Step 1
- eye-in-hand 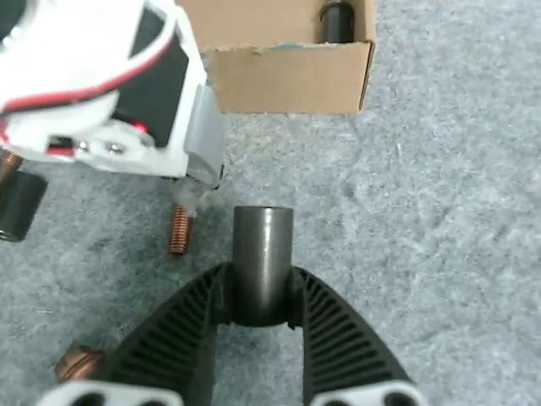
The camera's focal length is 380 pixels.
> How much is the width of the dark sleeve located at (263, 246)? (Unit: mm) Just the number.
18
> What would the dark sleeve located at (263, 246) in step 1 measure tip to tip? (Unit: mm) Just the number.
34
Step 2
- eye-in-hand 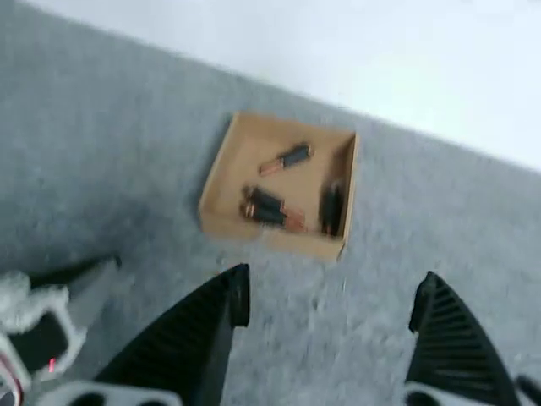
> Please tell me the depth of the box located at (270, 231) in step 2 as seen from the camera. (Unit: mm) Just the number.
376
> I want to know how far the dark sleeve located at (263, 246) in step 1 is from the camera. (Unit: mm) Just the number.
106
